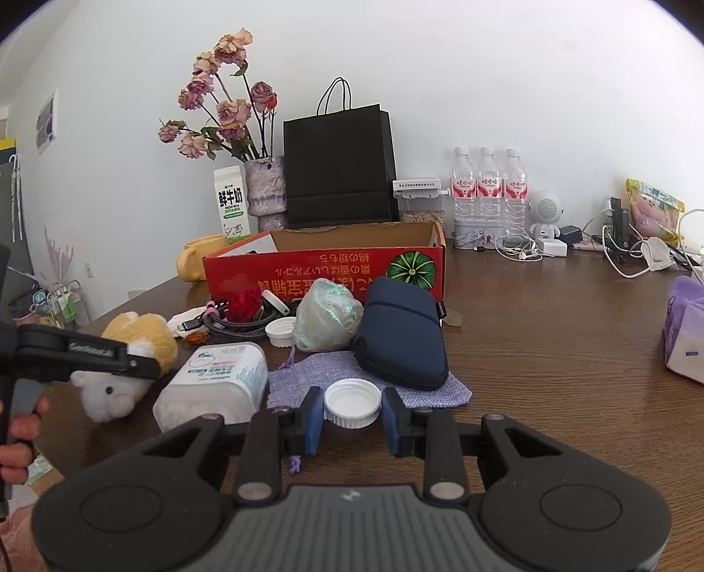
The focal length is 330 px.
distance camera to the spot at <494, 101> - 60.8 cm
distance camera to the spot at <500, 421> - 8.5 cm
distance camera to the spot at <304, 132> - 68.2 cm
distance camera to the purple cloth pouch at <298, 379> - 23.6 cm
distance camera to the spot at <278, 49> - 68.3 cm
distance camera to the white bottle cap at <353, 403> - 13.8 cm
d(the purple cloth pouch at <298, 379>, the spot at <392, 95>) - 75.6 cm
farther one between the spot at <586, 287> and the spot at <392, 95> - the spot at <392, 95>
